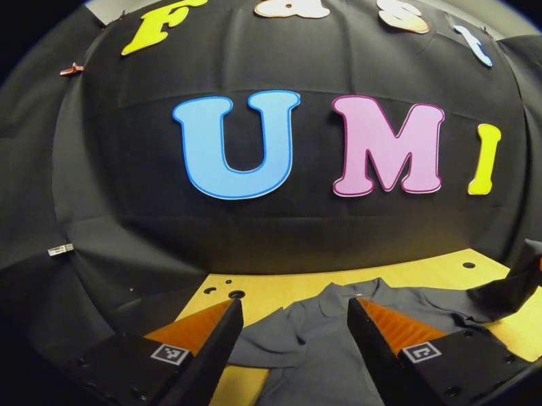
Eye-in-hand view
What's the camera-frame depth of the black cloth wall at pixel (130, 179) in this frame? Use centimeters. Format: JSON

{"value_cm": 57.0}

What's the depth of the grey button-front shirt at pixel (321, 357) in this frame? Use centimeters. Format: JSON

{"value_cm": 31.8}

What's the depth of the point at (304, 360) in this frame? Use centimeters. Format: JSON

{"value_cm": 31.5}

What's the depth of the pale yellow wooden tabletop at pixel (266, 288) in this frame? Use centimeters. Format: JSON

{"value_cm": 62.6}

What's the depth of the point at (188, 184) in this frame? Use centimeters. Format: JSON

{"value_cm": 57.2}

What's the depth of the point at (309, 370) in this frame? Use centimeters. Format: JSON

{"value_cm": 28.5}

